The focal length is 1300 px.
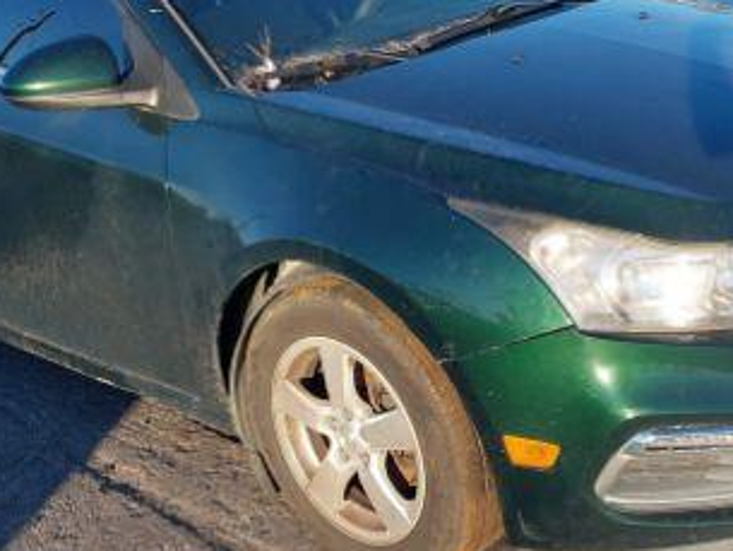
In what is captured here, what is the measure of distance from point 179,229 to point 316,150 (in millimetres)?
483

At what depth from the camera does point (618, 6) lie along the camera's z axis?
387cm

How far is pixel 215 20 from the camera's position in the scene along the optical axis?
3439mm

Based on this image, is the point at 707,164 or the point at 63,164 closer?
the point at 707,164

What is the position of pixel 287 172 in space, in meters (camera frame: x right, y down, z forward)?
(-0.18, -0.24, 3.02)

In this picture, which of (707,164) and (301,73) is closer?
(707,164)

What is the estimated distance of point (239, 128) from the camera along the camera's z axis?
3.15 meters

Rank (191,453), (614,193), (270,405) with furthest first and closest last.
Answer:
(191,453), (270,405), (614,193)

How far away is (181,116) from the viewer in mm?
3263

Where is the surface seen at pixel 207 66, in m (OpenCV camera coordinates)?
(-0.40, -0.53, 3.29)

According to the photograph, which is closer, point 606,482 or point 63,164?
point 606,482

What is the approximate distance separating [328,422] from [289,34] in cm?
106

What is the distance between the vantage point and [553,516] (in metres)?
2.75

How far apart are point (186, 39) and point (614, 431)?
60.0 inches

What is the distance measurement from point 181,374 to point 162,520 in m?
0.40

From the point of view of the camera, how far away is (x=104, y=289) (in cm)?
361

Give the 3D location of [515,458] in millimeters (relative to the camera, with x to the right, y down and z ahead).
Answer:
(309, 377, 2723)

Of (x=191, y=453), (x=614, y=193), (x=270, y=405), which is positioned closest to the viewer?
(x=614, y=193)

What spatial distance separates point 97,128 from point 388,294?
1114mm

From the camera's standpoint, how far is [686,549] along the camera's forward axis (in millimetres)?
2712

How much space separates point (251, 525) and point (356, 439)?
579 millimetres

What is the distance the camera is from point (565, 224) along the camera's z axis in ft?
8.65

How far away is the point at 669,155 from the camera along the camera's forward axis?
2772mm
